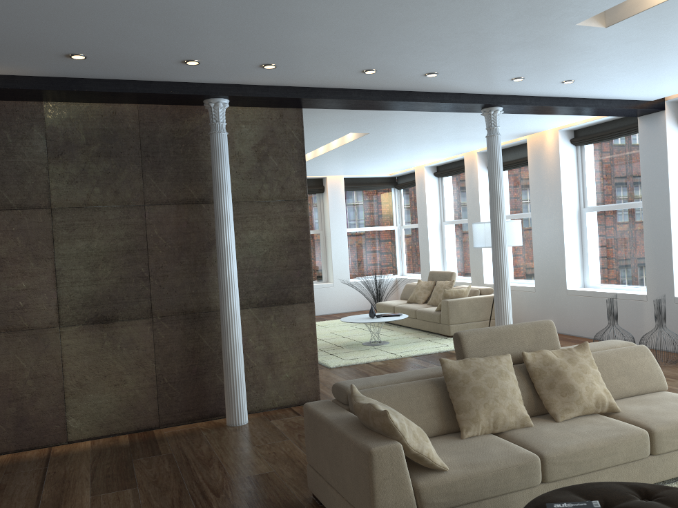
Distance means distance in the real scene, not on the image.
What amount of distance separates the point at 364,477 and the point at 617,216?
6785mm

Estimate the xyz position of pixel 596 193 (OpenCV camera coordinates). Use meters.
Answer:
(3.70, -0.87, 8.77)

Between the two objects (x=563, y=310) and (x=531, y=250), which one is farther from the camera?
(x=531, y=250)

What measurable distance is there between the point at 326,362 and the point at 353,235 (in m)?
6.25

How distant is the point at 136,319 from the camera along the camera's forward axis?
5.42m

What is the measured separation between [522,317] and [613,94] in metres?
4.27

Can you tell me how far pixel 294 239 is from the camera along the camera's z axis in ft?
19.6

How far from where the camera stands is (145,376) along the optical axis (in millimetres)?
5441

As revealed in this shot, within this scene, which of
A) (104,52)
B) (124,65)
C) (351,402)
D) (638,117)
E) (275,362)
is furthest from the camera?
(638,117)

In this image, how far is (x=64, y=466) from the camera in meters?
4.65

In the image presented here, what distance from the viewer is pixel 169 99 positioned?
531cm

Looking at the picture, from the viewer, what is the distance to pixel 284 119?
5.93 m

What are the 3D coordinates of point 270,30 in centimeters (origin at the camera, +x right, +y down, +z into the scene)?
(-45, -148, 404)

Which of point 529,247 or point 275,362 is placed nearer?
point 275,362

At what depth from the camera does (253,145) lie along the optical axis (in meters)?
5.82

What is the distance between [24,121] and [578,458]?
483 centimetres

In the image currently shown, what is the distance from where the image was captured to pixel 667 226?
7304 mm

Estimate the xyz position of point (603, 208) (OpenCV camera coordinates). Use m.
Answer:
(3.73, -0.64, 8.62)

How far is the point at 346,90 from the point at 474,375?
312cm

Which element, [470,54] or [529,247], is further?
[529,247]

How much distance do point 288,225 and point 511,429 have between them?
305 centimetres

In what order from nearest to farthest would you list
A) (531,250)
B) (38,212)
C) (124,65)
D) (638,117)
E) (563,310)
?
(124,65) < (38,212) < (638,117) < (563,310) < (531,250)

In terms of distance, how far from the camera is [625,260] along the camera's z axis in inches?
328
